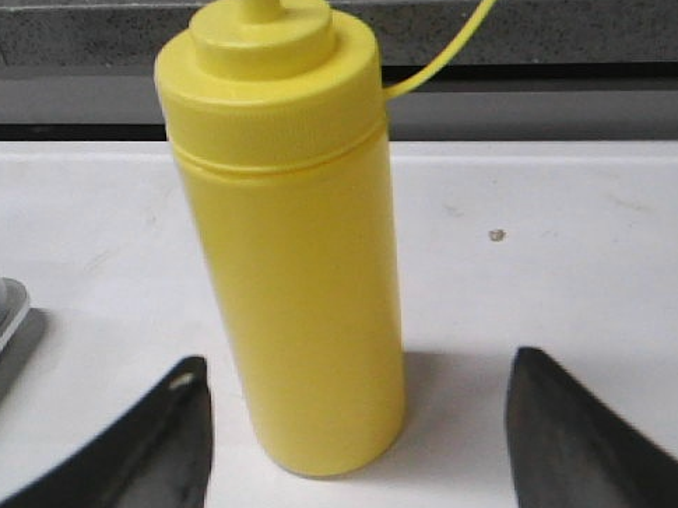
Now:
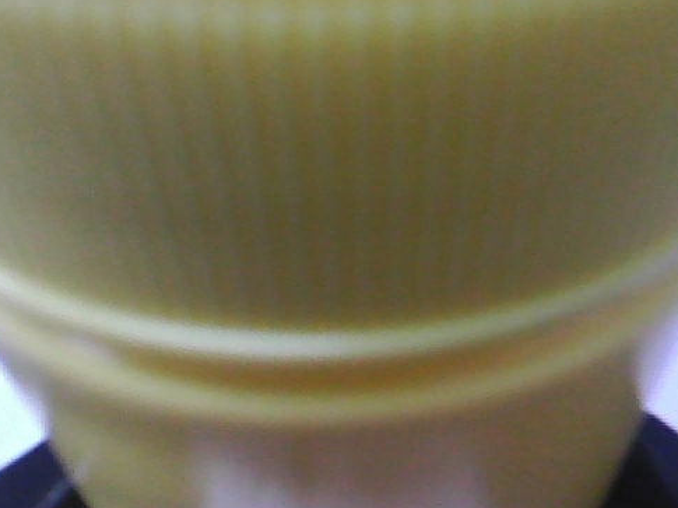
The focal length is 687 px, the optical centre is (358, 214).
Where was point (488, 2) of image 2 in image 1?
out of view
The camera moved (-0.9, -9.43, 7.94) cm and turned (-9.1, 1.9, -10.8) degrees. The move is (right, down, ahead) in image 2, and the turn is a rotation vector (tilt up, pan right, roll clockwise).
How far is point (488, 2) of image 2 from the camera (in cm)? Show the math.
Match in image 1: out of view, so can't triangulate
Depth ~ 9.8 cm
